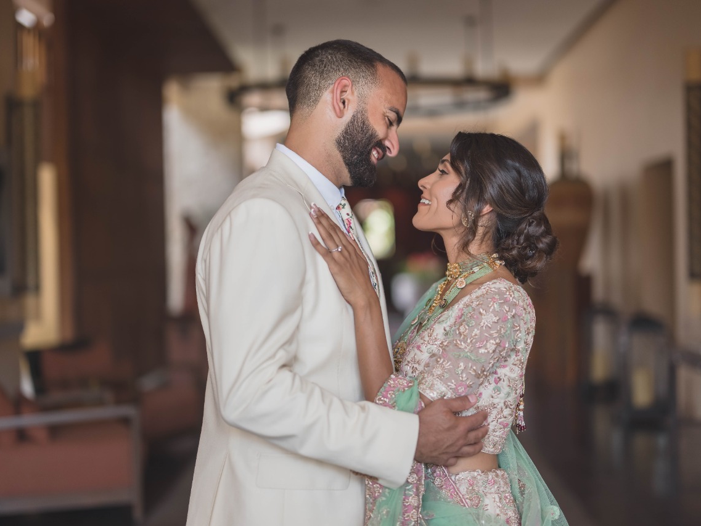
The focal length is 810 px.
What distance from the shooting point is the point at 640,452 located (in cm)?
579

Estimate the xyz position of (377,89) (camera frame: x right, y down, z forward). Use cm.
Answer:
(6, -40, 185)

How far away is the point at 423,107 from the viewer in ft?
38.4

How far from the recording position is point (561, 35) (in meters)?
10.5

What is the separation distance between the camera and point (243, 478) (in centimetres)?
166

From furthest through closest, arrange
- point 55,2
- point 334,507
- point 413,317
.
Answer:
point 55,2 > point 413,317 > point 334,507

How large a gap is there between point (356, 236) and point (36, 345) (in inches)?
235

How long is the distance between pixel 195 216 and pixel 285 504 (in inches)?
401

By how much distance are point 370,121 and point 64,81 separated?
17.2ft

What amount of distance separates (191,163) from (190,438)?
19.6 feet

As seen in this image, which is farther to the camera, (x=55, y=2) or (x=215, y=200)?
(x=215, y=200)

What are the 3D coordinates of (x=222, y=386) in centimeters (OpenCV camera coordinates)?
(-24, 24, 154)

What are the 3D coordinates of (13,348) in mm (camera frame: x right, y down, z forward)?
(-2422, 612, 5807)

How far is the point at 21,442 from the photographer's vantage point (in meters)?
4.19

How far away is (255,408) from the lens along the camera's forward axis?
150cm

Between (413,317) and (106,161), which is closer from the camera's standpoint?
(413,317)

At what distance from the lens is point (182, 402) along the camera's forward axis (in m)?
6.13

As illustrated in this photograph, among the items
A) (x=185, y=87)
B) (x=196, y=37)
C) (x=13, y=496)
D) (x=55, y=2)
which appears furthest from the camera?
(x=185, y=87)

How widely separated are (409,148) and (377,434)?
19.2 meters

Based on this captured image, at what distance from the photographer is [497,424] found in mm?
1926

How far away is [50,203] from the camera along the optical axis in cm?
718

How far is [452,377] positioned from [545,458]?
4.14 m

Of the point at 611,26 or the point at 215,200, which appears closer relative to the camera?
the point at 611,26
